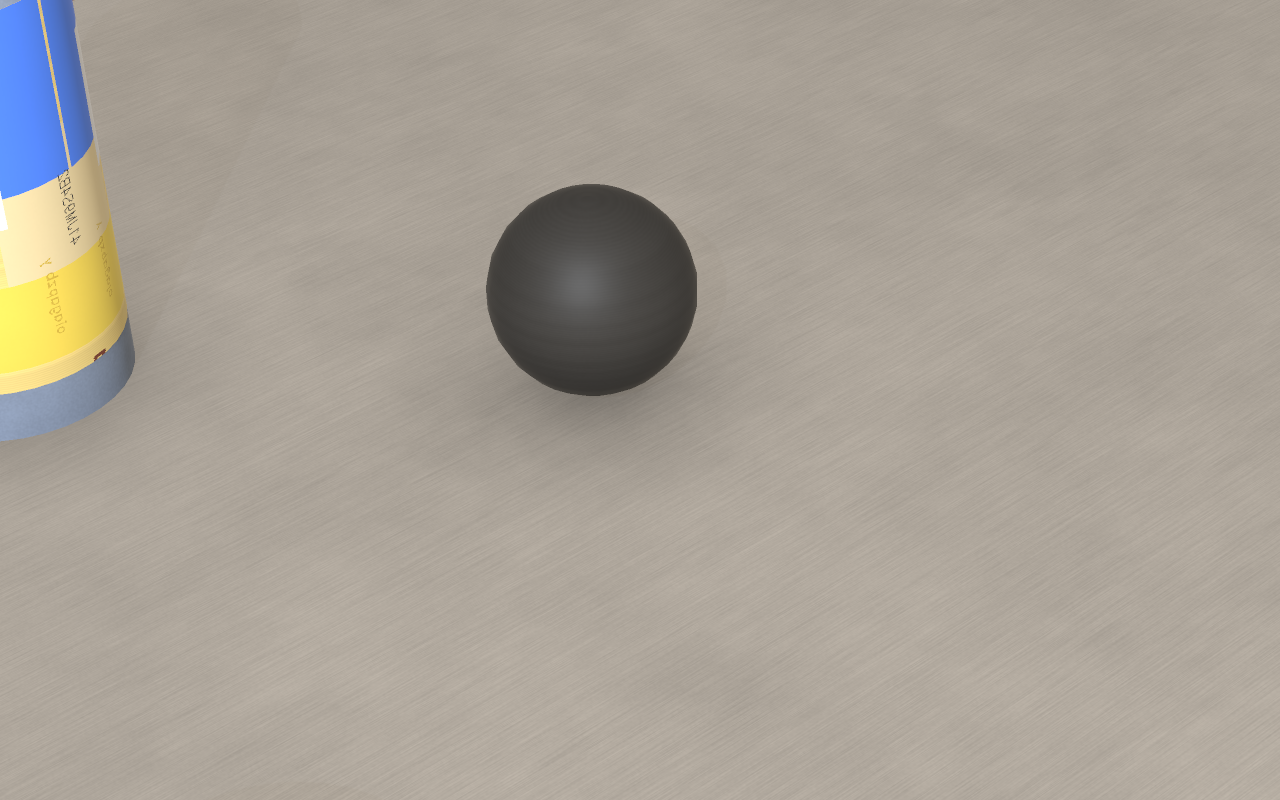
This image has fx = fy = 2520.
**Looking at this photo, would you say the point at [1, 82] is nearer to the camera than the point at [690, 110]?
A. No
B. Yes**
B.

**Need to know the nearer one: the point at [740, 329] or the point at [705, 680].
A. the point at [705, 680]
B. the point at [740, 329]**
A.

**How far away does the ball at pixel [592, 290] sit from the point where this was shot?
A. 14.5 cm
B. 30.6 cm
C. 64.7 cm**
C.

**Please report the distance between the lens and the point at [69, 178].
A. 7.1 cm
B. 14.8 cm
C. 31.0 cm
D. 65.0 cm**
D.

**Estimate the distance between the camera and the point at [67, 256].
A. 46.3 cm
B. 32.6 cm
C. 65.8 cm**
C.

